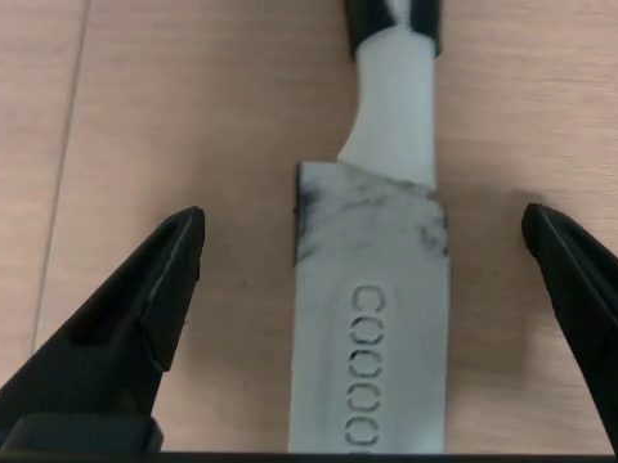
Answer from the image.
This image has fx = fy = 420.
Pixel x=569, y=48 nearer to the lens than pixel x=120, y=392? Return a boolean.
False

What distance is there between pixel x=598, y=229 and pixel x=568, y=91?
Approx. 4.9 cm

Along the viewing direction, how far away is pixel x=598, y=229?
Approx. 13.5 cm

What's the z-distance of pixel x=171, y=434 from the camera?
Approx. 14.1 cm

